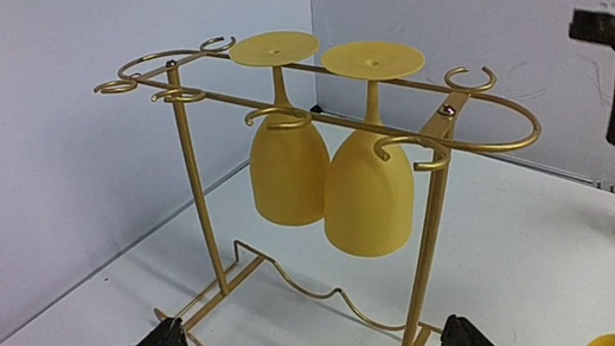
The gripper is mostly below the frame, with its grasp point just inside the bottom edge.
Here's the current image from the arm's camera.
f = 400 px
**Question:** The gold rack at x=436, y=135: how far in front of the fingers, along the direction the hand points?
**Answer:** About 0.113 m, forward only.

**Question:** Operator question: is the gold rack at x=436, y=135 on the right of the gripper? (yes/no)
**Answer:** yes

